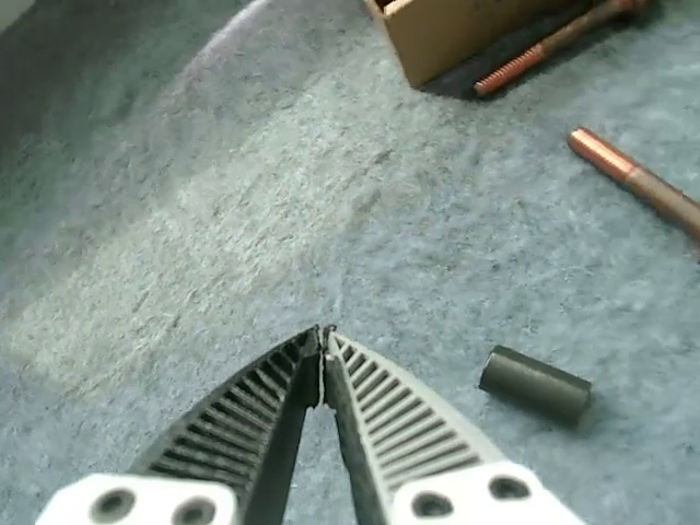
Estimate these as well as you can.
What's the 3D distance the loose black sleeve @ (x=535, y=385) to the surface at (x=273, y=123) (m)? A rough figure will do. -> 0.18
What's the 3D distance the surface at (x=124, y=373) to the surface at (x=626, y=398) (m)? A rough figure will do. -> 0.23
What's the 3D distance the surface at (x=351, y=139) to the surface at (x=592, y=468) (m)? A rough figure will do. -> 0.17
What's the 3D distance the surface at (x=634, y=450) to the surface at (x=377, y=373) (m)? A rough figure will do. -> 0.12
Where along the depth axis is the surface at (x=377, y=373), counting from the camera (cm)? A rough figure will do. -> 11
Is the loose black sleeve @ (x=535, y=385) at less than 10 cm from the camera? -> No.
